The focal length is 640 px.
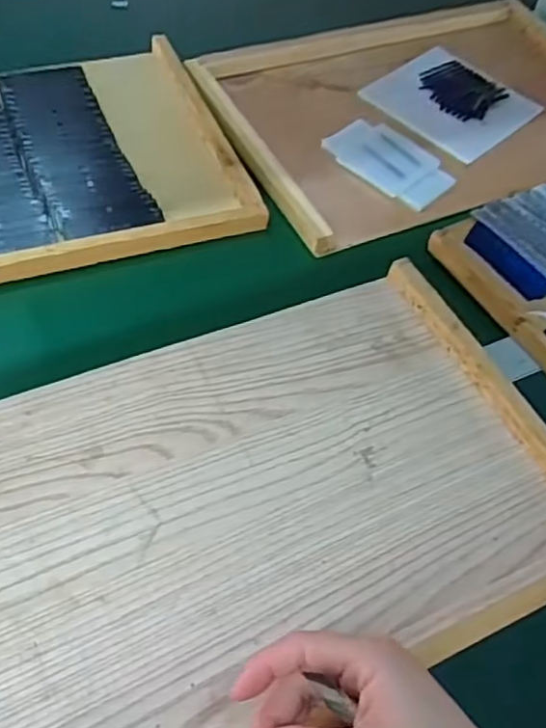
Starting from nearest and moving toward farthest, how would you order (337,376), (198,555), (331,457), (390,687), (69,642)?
(390,687)
(69,642)
(198,555)
(331,457)
(337,376)

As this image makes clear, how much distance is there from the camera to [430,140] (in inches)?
29.52

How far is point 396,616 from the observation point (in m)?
0.403

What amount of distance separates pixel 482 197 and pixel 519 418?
0.865 feet

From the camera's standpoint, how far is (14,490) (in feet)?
1.389

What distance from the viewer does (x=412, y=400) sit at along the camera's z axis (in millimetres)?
518

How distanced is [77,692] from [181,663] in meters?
0.064

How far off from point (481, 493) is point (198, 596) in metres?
0.222

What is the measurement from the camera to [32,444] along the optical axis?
1.467 ft

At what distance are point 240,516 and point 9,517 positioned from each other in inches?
6.20

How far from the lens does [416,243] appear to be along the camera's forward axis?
62.6 centimetres

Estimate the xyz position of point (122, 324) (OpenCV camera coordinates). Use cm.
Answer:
(-13.1, -3.2, 56.1)

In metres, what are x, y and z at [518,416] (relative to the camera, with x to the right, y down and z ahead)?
(0.187, 0.043, 0.505)

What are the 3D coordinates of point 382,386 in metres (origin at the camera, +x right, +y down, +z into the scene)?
(0.087, 0.021, 0.525)

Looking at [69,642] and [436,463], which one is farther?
[436,463]

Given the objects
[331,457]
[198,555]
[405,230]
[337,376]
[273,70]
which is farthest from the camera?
[273,70]

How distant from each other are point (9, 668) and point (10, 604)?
40mm

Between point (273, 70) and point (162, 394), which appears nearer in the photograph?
point (162, 394)

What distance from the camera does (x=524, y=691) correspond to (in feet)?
1.290

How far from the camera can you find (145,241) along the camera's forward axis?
58.0 centimetres

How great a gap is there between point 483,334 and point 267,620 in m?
0.334

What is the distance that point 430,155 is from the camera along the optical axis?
0.711 meters

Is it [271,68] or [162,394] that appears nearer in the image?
[162,394]
